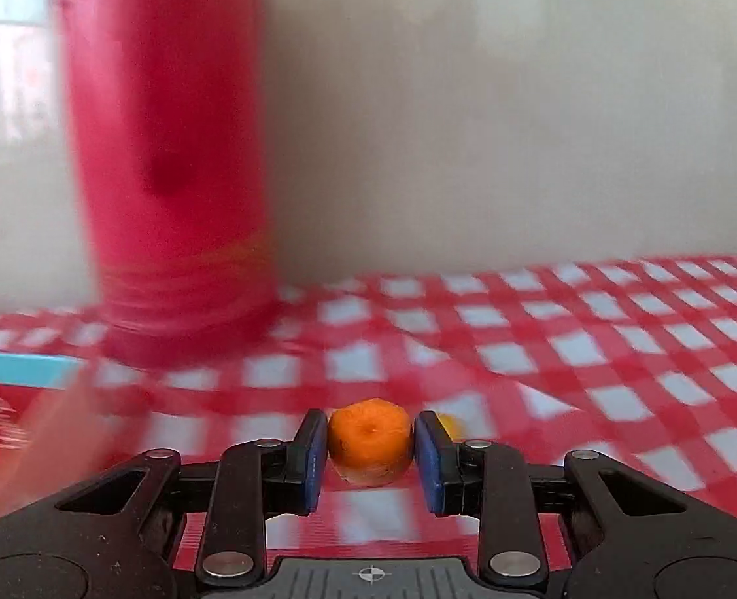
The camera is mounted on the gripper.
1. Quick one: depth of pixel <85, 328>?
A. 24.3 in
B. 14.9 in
B
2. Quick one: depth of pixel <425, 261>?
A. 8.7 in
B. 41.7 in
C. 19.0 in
C
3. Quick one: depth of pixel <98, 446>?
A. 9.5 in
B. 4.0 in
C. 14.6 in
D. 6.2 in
A
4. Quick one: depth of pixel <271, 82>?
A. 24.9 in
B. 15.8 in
B
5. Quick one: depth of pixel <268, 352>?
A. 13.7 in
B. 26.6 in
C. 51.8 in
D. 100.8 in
A
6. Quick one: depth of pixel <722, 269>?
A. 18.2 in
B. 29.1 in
A
